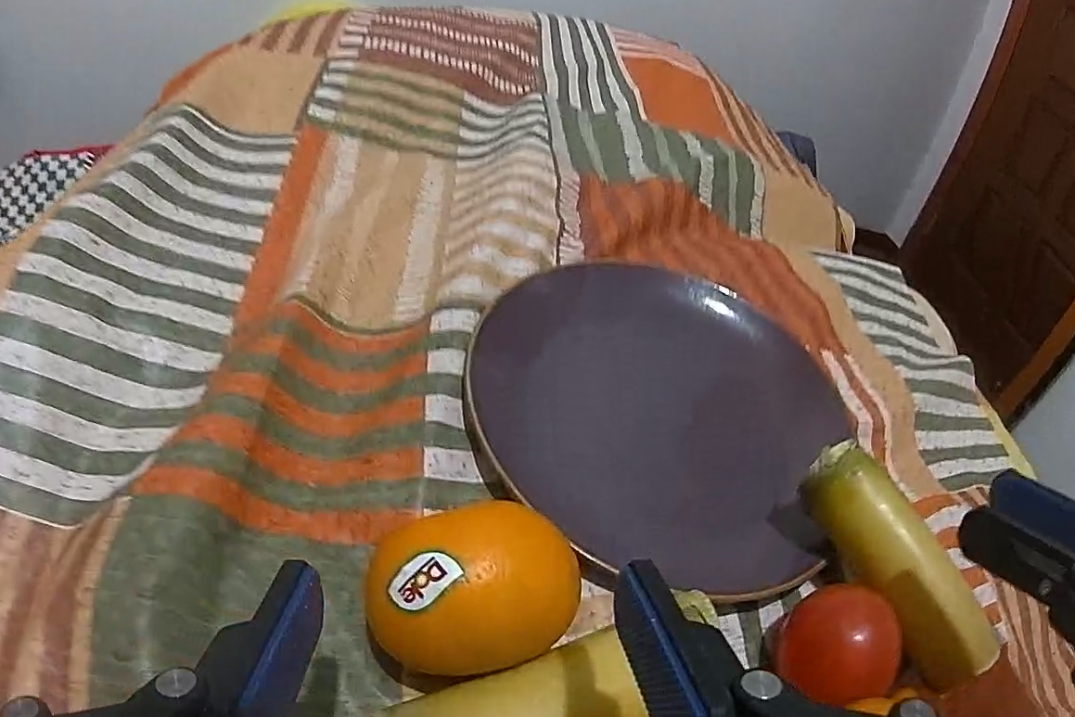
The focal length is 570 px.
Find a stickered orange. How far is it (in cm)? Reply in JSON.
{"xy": [471, 590], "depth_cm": 13.9}
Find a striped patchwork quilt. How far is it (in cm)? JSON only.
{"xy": [116, 528], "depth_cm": 16.6}
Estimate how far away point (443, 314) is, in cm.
26.1
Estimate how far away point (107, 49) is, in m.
0.886
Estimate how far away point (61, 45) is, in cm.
82.7
